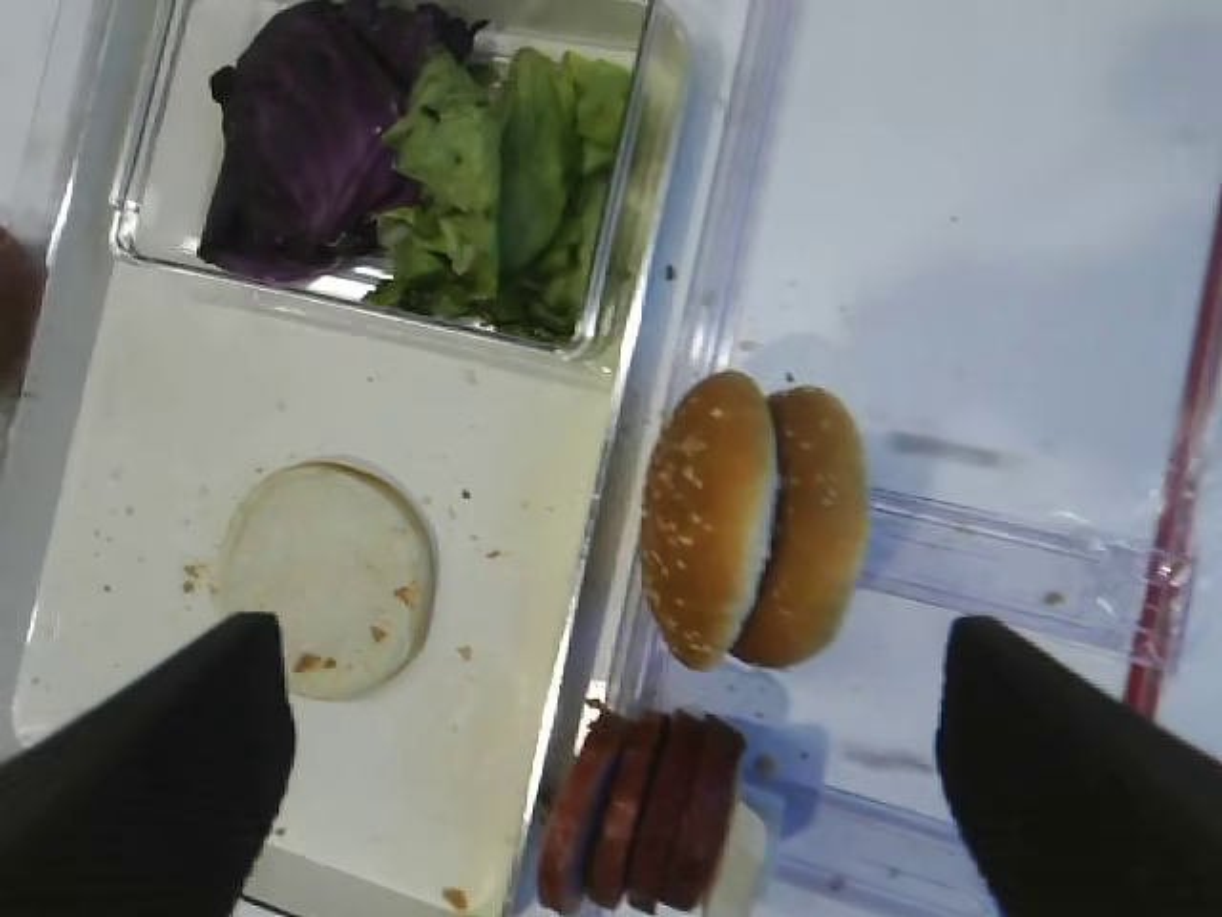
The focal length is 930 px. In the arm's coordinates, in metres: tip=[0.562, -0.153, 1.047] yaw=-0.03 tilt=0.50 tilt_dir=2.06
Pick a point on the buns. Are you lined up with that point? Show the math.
Buns: at (749, 520)
Spot straight below the gripper: (744, 577)
Error right in the image ≈ 0.002 m
Error up in the image ≈ 0.015 m
Image right, in the arm's axes = (cos(yaw), sin(yaw)) = (cos(-0.03), sin(-0.03)) = (1.000, -0.030)
Image up, in the arm's axes = (-sin(yaw), cos(yaw)) = (0.030, 1.000)
Move = error right × image right + error up × image up = 0.002 × (1.000, -0.030) + 0.015 × (0.030, 1.000) = (0.002, 0.015) m
Target = tip + move = (0.562, -0.153) + (0.002, 0.015) = (0.564, -0.138) m
Distance to move = √(0.002² + 0.015²) = 0.015 m
Lined up (within 0.02 m)? 0.015 < 0.02, so yes
